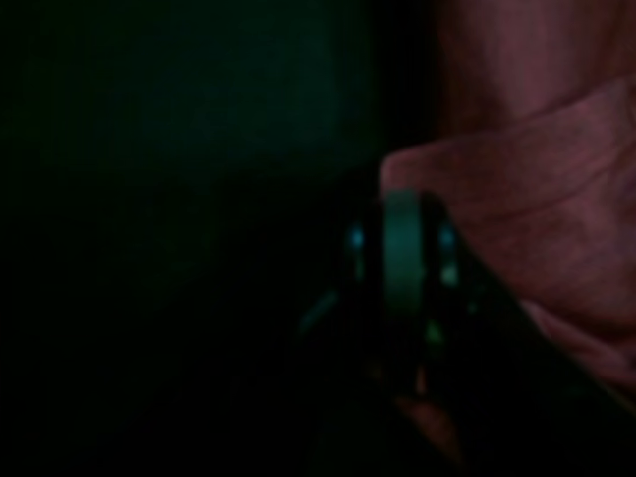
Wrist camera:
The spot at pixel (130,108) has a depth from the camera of 9.5 centimetres.
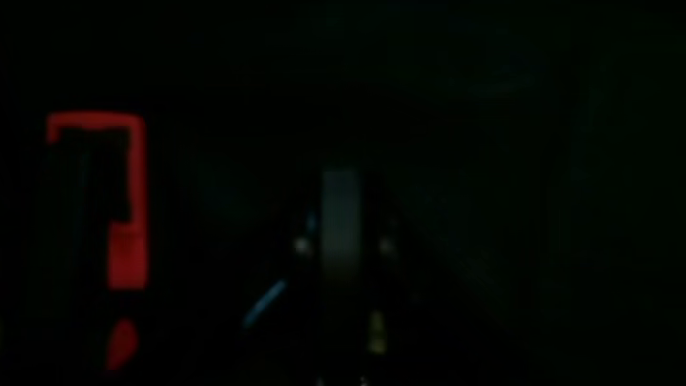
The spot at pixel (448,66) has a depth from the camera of 17.5 centimetres.
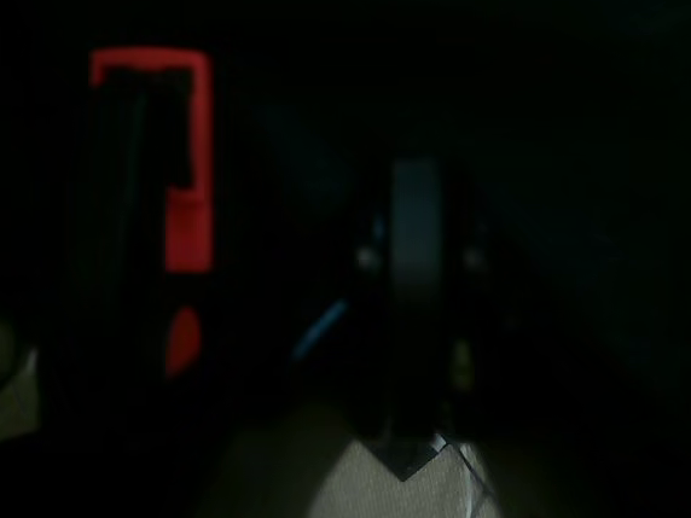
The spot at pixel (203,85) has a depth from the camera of 16.9 centimetres.
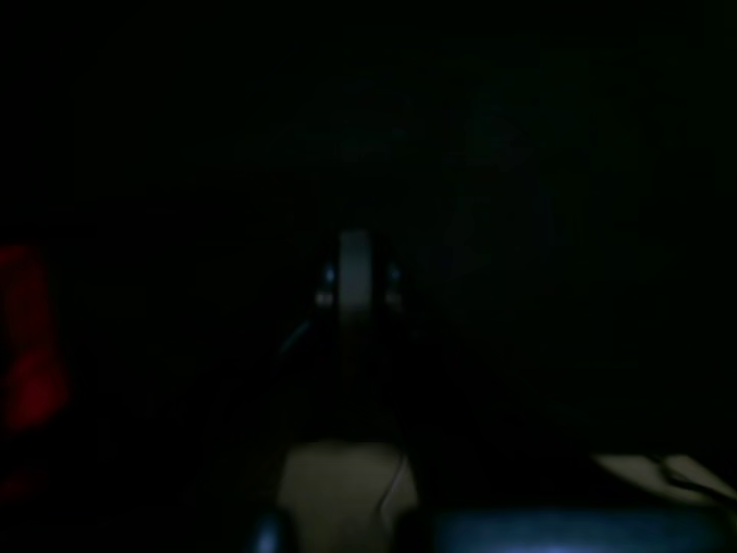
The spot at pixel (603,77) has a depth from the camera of 13.4 centimetres.
